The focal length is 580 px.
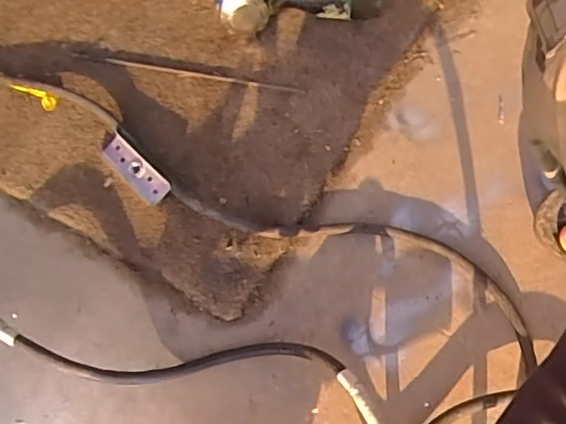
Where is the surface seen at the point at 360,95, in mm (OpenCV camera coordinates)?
(90, -136, 675)

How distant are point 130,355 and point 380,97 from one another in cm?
39.3

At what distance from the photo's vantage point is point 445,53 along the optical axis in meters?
0.705

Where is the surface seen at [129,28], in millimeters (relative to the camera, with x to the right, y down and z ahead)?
(-191, -230, 737)

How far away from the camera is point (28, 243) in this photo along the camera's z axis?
2.043 feet

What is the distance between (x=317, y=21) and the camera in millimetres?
722

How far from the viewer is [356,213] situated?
61.5 centimetres

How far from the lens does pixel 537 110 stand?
291 mm

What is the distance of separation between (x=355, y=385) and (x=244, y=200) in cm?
23.1

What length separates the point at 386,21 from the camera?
2.364ft

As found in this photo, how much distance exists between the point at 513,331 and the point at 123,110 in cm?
48.5

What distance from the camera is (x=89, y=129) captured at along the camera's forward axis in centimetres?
67.4

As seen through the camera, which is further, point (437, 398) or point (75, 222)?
point (75, 222)

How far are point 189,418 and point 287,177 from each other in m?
0.262

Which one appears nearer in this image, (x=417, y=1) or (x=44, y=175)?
(x=44, y=175)

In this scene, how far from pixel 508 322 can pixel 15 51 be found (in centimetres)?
65.3

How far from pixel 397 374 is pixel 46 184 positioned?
0.421m

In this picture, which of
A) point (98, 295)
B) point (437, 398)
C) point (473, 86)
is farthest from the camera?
point (473, 86)

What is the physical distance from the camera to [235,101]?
68.0cm

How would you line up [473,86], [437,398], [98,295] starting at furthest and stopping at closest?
[473,86], [98,295], [437,398]

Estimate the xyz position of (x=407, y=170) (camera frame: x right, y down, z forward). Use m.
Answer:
(0.137, -0.046, 0.636)

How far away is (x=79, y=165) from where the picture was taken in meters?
0.655
